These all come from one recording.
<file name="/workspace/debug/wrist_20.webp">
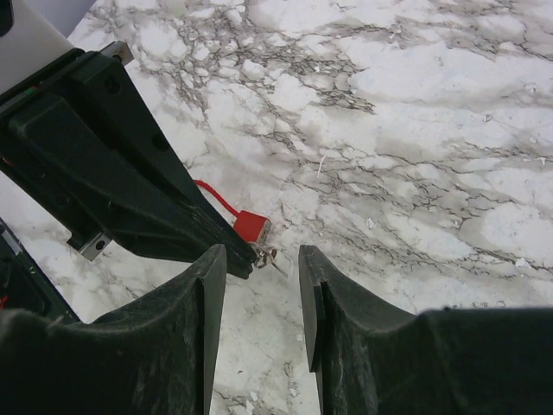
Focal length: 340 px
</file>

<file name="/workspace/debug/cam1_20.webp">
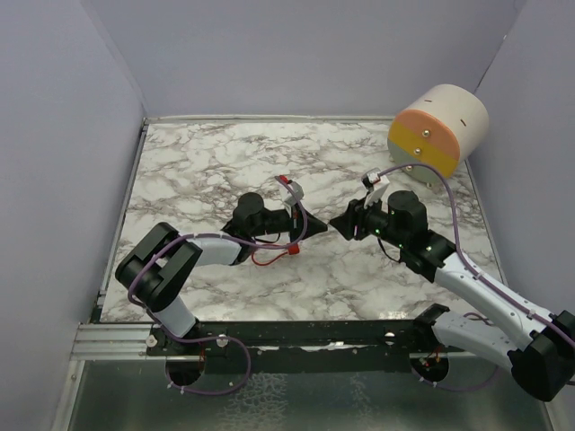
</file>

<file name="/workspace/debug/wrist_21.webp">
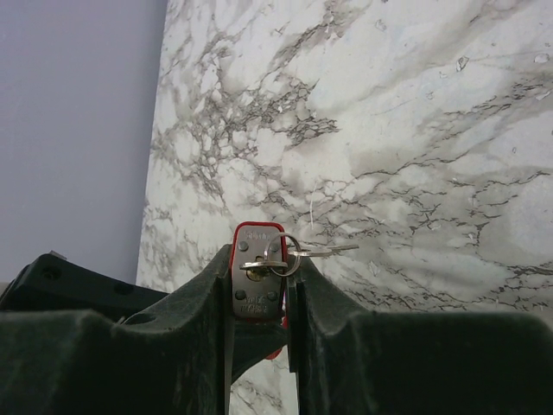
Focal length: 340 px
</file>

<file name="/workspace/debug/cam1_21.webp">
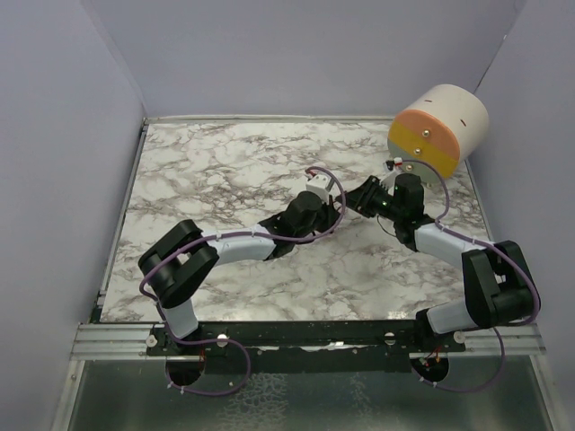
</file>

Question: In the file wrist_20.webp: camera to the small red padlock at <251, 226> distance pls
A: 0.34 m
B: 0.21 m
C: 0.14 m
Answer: A: 0.34 m

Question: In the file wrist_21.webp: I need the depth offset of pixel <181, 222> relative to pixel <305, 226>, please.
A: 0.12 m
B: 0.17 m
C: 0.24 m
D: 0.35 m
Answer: C: 0.24 m

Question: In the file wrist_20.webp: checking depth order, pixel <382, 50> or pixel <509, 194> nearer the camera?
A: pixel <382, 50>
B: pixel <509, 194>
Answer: B: pixel <509, 194>

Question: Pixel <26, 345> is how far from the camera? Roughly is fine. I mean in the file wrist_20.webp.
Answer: 0.03 m

